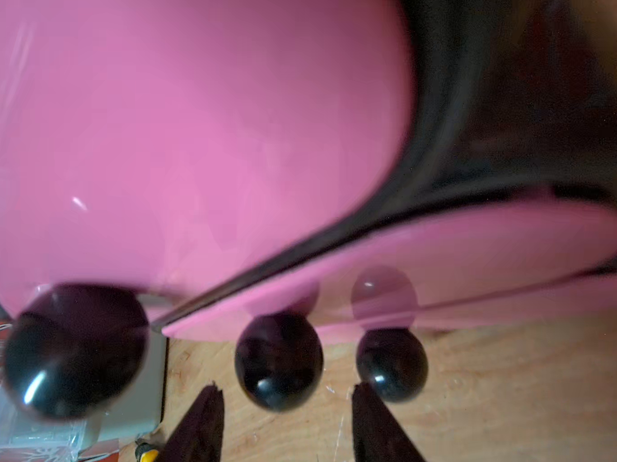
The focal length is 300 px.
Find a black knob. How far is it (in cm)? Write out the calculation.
Position in the image: (278, 350)
Opposite edges: (235, 369), (322, 355)
Span in the image = sqrt((322 - 235)^2 + (369 - 355)^2) = 88 px
Real span ≈ 2.8 cm
Depth = focal length * real span / span in the image = 300 * 2.8 / 88 = 9.5 cm
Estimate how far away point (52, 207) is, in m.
0.052
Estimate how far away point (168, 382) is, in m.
0.508
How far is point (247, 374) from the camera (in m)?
0.094
